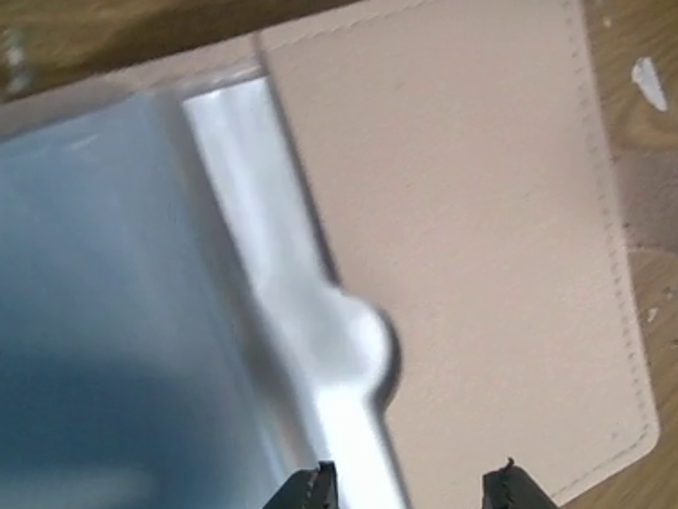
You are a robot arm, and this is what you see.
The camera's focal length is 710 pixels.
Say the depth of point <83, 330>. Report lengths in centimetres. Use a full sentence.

Measured from the camera, point <83, 330> is 10.1 centimetres away.

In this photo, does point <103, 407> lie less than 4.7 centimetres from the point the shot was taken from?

Nope

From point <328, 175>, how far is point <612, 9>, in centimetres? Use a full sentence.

Point <328, 175> and point <612, 9> sit about 11.4 centimetres from each other.

